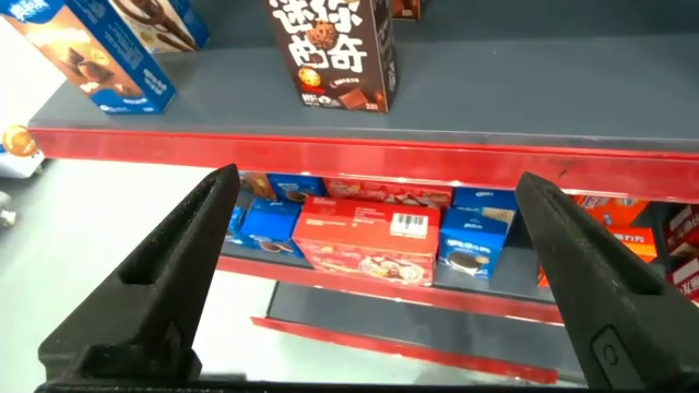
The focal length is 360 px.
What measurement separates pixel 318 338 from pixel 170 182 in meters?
1.070

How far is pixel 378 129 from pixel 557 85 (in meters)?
0.161

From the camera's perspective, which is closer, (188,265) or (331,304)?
(188,265)

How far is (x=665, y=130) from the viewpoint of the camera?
10.48 inches

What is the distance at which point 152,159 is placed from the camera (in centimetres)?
41.9

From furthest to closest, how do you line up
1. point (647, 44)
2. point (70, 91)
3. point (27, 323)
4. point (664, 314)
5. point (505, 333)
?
1. point (27, 323)
2. point (505, 333)
3. point (70, 91)
4. point (647, 44)
5. point (664, 314)

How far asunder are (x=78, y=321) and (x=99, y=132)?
43.0cm

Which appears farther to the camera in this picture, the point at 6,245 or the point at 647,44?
the point at 6,245

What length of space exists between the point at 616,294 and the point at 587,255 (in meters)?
0.013

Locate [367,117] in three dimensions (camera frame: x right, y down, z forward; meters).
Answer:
(0.017, -0.079, 0.336)

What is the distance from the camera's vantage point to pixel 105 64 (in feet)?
1.147

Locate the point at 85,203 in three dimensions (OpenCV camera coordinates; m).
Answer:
(-1.304, 0.015, 1.742)

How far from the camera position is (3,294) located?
1.577 m

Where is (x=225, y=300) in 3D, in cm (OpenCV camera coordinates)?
(-45.4, 36.7, 130.1)

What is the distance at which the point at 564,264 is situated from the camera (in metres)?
0.099

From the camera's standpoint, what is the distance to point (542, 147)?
0.286 m

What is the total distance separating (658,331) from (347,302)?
108.5 centimetres

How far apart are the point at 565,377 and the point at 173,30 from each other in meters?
1.127

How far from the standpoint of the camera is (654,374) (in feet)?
0.223

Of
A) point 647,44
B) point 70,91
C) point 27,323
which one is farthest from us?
point 27,323

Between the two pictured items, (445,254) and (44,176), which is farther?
(44,176)

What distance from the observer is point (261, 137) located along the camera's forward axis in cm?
35.8

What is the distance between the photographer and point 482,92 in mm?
324
